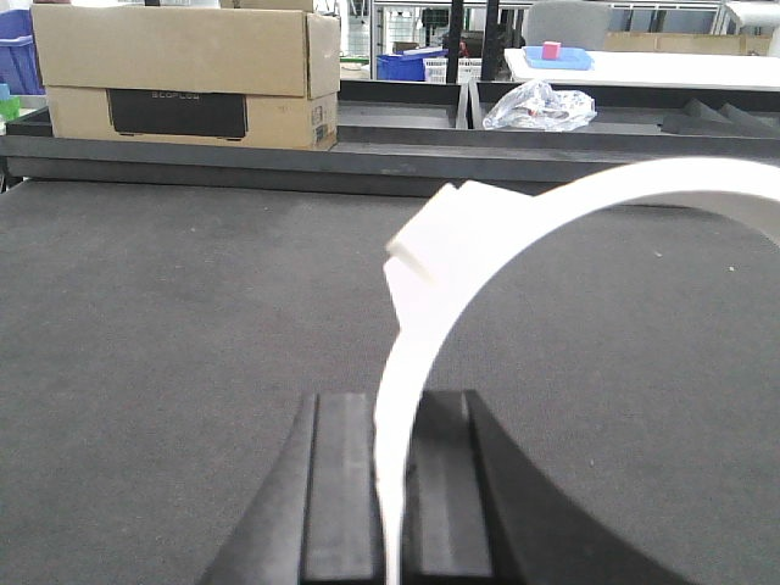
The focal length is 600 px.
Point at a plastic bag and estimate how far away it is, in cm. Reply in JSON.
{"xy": [534, 106], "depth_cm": 175.0}
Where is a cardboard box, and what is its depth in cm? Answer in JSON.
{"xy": [193, 76], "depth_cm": 102.7}
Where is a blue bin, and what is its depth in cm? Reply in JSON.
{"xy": [22, 49], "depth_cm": 163.4}
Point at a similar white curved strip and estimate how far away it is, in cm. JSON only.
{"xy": [475, 226], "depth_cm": 11.9}
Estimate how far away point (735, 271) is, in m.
0.848
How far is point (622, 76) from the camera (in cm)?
224.0
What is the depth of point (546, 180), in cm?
102.3
